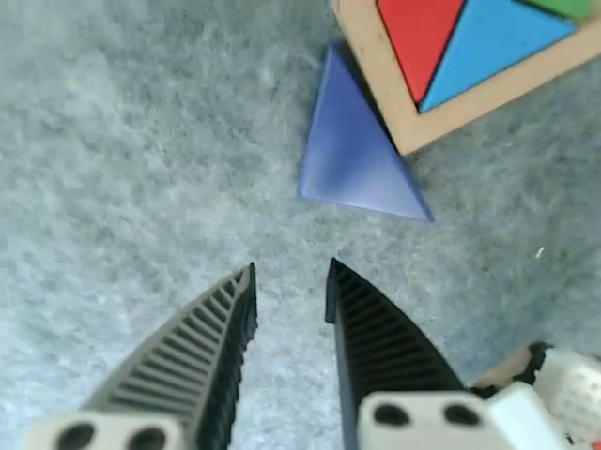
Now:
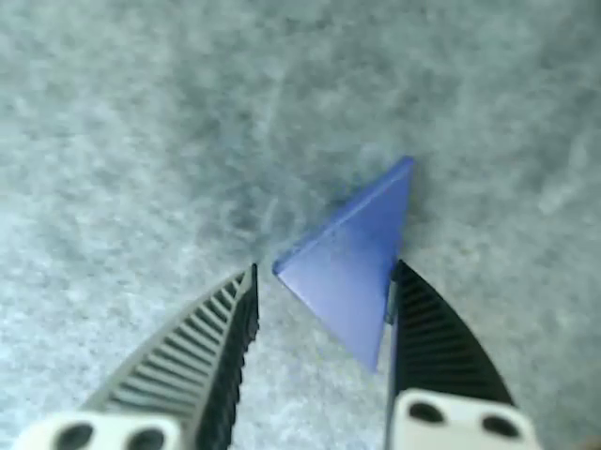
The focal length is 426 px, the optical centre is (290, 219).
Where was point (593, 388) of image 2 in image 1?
[506, 320]
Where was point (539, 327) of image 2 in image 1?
[429, 285]
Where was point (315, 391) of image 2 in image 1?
[273, 366]
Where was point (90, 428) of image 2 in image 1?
on the gripper
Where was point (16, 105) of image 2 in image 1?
out of view
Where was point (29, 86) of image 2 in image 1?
out of view
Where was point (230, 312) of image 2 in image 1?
on the gripper
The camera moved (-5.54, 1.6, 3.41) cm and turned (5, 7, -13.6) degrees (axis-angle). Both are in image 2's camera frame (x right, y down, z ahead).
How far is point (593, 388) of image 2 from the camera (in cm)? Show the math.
Match in image 1: (506, 320)
Lens distortion: small
Without the rotation = (506, 320) rotated by (-5, -7, 13.6) degrees = (417, 395)
Shift in x = 417 − 593 = -176 px
Pixels from centre = 417 − 290 = 127 px
Depth = (focal length × move right − pixels from centre × move ahead) ÷ shift = (426 × (-5.54) − 127 × 3.41) ÷ (-176) = (-2360.04 − 433.07) ÷ (-176) = -2793.11 ÷ (-176) = 15.9 cm
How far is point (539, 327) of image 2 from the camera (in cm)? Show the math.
Match in image 1: (429, 285)
Lens distortion: small
Without the rotation = (429, 285) rotated by (-5, -7, 13.6) degrees = (353, 346)
Shift in x = 353 − 539 = -186 px
Pixels from centre = 353 − 290 = 63 px
Depth = (focal length × move right − pixels from centre × move ahead) ÷ shift = (426 × (-5.54) − 63 × 3.41) ÷ (-186) = (-2360.04 − 214.83) ÷ (-186) = -2574.87 ÷ (-186) = 13.8 cm
